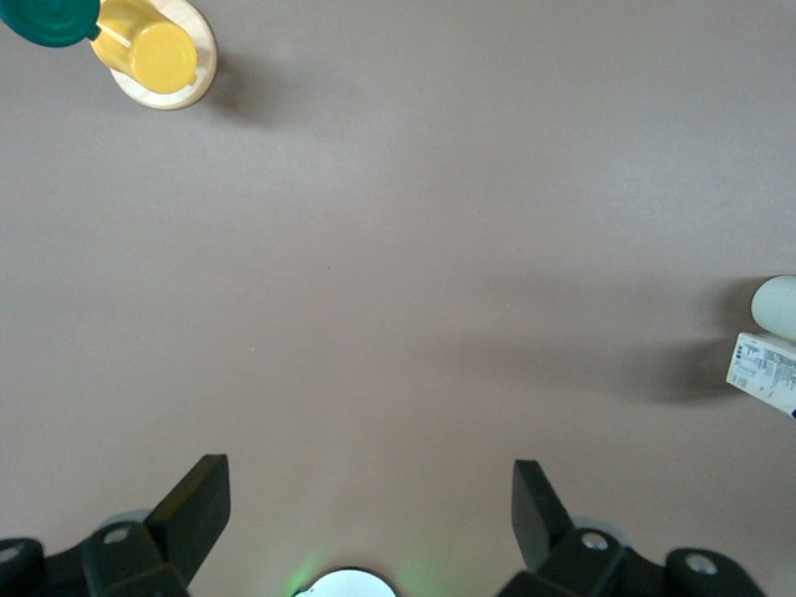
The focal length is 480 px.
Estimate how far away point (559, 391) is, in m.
0.660
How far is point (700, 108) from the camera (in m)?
0.583
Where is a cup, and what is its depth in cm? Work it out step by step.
Position in the image: (776, 306)
Edge pixels: (772, 277), (772, 333)
Apparent size = 333 − 277 = 56 px
Actual size ≈ 7.4 cm
Depth = focal length × actual size ÷ apparent size = 480 × 7.4 ÷ 56 = 63.4 cm
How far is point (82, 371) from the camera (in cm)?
66.9
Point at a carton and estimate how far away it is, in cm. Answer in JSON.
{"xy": [763, 372], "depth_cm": 58.6}
